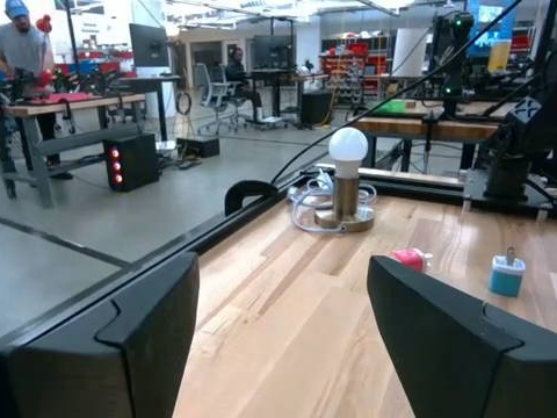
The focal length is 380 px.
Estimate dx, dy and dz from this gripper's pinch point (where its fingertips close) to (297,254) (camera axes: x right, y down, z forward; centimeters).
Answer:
(2.4, 4.3, 41.4)

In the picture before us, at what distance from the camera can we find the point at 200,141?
4029 mm

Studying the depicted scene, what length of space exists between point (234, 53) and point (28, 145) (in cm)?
290.9

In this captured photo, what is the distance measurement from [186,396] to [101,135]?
321.9 cm

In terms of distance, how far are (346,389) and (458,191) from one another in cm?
52.9

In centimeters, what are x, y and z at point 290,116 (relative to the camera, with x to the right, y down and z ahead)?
(15.3, -122.1, 502.7)

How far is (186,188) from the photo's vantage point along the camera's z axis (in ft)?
10.449

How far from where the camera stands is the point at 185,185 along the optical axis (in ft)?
10.789

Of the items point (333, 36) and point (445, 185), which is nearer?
point (445, 185)

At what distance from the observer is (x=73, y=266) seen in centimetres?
195.4

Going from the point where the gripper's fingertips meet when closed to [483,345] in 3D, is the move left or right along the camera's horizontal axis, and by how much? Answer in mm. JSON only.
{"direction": "right", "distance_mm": 33}

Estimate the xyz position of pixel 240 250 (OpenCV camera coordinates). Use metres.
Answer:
(-0.055, 0.059, 0.540)

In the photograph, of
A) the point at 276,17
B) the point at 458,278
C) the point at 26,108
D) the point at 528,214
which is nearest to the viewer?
the point at 458,278

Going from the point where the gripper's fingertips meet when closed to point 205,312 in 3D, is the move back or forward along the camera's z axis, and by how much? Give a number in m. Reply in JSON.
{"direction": "forward", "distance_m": 0.289}

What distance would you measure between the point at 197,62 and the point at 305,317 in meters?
5.023

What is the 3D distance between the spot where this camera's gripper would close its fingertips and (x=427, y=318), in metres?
0.042

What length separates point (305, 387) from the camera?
1.008 feet

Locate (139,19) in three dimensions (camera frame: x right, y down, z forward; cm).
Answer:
(-163.1, -223.0, 429.9)

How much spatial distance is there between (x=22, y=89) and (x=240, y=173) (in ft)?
6.118

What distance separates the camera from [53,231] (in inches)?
93.26

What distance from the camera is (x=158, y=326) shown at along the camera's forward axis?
7.0 centimetres

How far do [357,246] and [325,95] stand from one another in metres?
4.265

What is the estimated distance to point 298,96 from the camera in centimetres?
458.2

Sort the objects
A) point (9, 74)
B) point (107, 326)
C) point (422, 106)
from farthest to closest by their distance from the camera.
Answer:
1. point (9, 74)
2. point (422, 106)
3. point (107, 326)

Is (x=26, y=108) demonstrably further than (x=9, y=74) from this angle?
No

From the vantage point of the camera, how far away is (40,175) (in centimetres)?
272.7

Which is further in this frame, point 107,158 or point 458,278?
point 107,158
